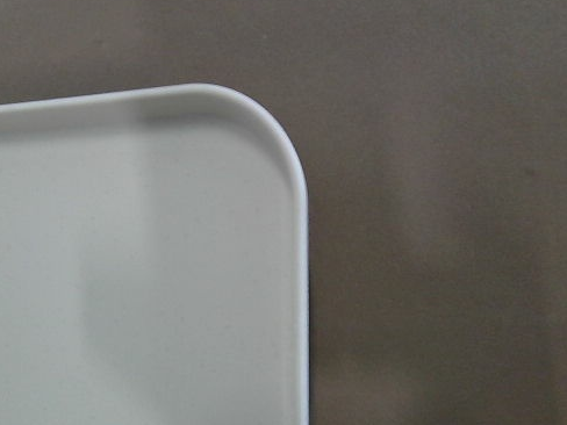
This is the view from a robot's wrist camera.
distance camera to point (88,181) (centimetres) = 21.2
camera-to-point (403,260) distance (centimetres) = 19.0
Distance (point (102,278), point (421,337)) (centimetres) = 12.2
distance from camera to point (422,319) (centimetres) = 19.0
point (189,245) depth (from camera) (centimetres) = 20.1
est. distance point (403,260) to point (422,319) (centimetres) = 2.2
point (394,235) distance to camera (centimetres) = 19.0
3D distance between point (394,235) and point (88,181) (centimetres) = 12.0
